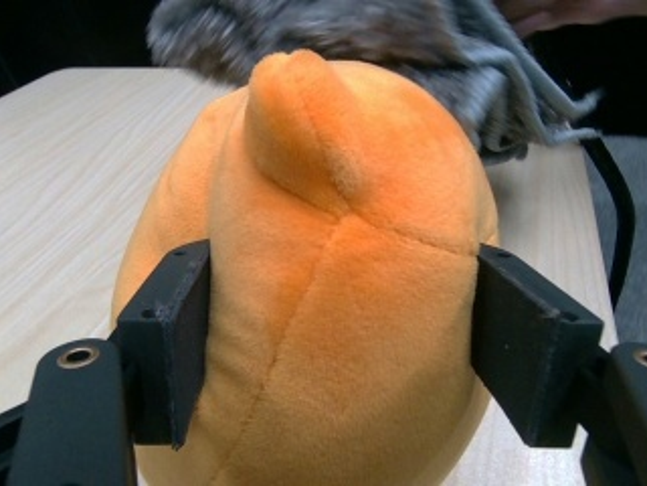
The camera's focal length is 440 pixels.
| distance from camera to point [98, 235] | 10.6 inches |
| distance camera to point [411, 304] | 2.9 inches |
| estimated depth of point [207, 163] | 3.8 inches |
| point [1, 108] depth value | 18.5 inches |
